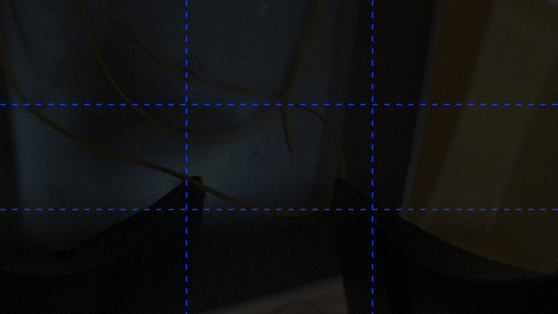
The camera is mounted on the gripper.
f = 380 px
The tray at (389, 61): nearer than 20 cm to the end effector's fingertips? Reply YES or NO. YES
